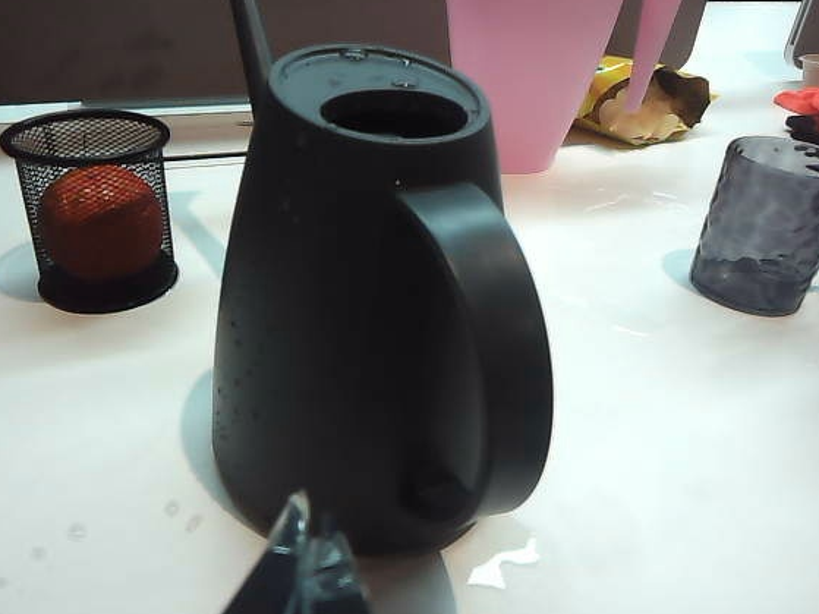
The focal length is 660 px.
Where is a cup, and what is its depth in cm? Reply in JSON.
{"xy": [765, 232], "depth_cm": 41.7}
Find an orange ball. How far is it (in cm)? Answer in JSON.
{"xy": [98, 213], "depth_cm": 37.6}
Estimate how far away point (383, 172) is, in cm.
20.4
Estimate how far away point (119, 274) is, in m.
0.402
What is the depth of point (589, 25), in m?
0.565
